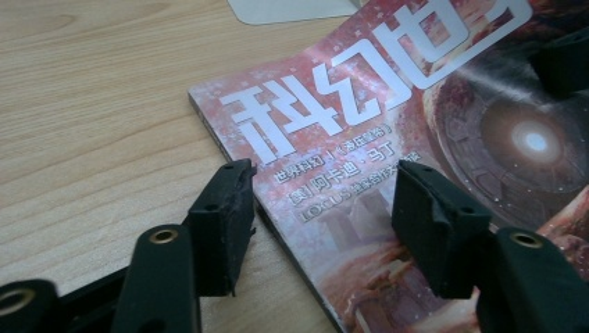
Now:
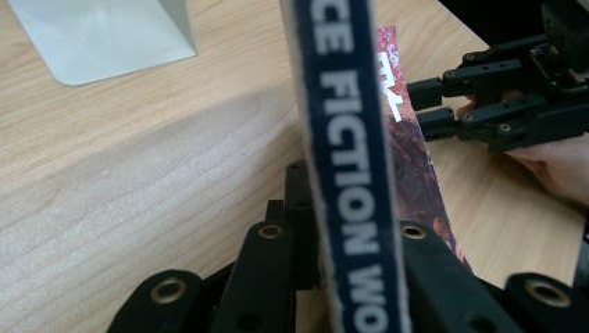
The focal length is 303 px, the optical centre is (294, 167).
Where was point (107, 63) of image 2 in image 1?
[280, 12]
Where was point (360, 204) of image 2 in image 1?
moved
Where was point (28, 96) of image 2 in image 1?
[216, 28]
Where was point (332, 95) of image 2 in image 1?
moved
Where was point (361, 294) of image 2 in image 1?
moved
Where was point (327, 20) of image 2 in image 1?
moved
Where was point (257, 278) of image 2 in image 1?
on the gripper
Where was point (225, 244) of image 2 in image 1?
hidden
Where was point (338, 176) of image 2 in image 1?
moved
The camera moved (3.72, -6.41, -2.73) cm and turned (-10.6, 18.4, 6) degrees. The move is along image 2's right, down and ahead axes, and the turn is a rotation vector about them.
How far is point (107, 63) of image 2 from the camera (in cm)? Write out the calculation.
Same point in image 1: (280, 12)
Lens distortion: small
Without the rotation = (280, 12) rotated by (10.6, -18.4, -6) degrees = (144, -77)
Shift in y = -77 - 63 = -140 px
Pixels from centre = -77 - 167 = -244 px
Depth = (focal length · move down - pixels from centre · move ahead) / shift = (303 · (-6.41) - (-244) · (-2.73)) / (-140) = (-1942.23 - 666.12) / (-140) = -2608.35 / (-140) = 18.6 cm
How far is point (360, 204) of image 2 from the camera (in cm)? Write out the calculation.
Same point in image 1: it moved, so can't triangulate
Estimated depth ≈ 4.2 cm
